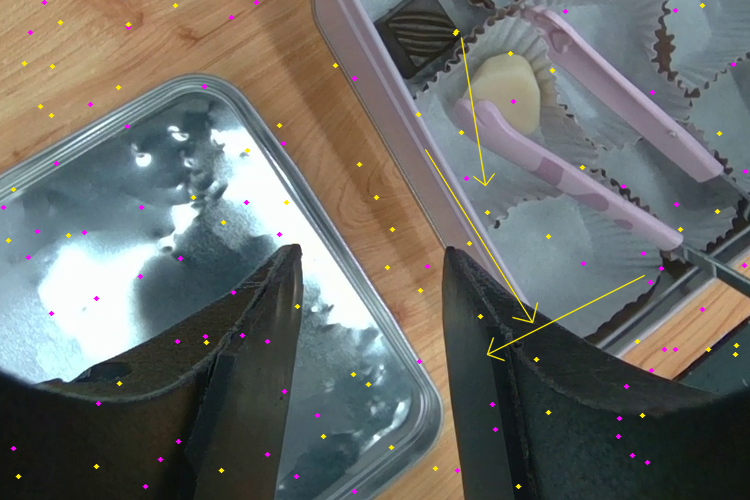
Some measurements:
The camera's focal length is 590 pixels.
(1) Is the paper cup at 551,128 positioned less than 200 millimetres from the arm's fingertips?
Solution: yes
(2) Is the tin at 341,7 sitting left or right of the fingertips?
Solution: left
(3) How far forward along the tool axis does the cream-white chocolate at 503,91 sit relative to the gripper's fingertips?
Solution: roughly 99 millimetres
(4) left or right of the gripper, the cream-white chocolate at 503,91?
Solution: right
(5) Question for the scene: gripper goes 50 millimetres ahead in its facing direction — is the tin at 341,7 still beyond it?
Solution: yes
